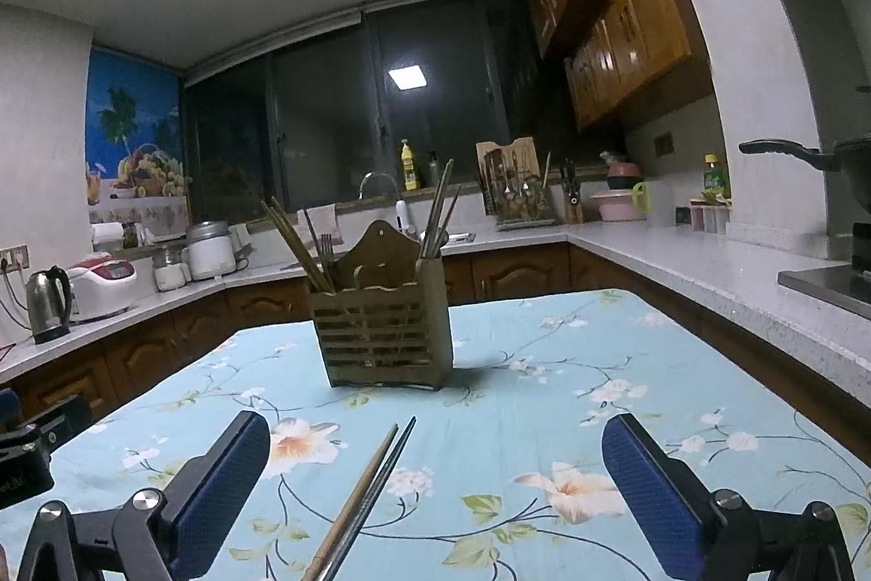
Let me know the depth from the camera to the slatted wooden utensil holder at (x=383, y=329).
43.0 centimetres from the camera.
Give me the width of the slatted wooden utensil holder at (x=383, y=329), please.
roughly 15.9 centimetres
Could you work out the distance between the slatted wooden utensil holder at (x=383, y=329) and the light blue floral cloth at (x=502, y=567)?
It's about 29.0 centimetres.
